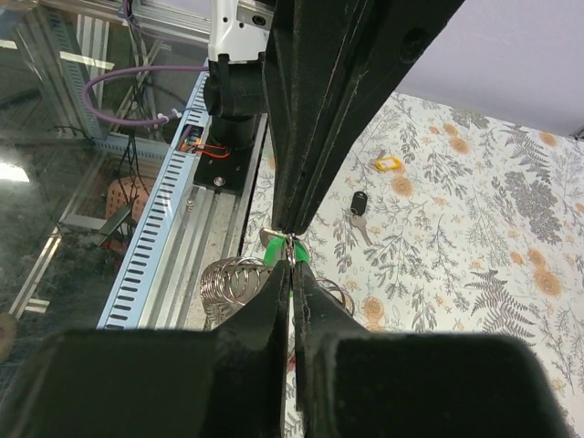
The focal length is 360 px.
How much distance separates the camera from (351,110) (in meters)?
0.116

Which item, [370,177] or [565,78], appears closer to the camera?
[370,177]

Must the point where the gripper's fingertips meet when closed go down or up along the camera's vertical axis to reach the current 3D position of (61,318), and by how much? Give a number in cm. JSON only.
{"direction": "down", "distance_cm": 8.3}

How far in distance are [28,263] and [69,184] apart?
0.113 metres

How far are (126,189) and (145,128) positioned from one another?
0.370 feet

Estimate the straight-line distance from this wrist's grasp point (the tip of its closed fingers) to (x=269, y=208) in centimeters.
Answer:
35.8

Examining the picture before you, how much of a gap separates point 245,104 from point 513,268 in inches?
18.21

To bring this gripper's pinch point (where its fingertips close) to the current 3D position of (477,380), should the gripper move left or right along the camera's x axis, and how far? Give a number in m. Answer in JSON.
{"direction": "right", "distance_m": 0.017}

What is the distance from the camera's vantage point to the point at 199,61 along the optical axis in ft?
2.121

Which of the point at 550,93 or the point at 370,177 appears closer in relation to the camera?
the point at 370,177

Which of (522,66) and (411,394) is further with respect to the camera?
(522,66)

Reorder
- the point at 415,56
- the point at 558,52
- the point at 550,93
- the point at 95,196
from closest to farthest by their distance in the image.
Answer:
the point at 415,56 < the point at 95,196 < the point at 558,52 < the point at 550,93

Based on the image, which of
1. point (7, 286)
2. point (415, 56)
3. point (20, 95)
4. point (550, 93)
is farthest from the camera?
point (550, 93)

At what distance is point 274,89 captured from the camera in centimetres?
15.6

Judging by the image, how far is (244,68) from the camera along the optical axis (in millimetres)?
417

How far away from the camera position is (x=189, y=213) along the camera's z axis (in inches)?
18.62

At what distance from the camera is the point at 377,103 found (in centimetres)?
11.6

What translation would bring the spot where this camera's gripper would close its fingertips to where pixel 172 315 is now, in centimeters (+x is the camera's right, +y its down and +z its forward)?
(-13.7, 8.6, 25.3)

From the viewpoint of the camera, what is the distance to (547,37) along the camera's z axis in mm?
663

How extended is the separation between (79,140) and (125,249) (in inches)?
7.45

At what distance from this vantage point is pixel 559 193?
0.659m

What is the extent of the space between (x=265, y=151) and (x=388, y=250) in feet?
0.786

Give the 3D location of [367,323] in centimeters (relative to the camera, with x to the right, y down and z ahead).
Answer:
(9.0, 12.6, 44.6)

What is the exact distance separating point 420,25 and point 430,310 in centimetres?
43.6

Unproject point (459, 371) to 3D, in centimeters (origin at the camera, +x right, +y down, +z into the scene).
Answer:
(1.5, 1.3, 3.2)

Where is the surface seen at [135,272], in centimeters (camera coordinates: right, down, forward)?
(-18.7, 5.8, 41.7)

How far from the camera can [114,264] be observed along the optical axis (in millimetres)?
416
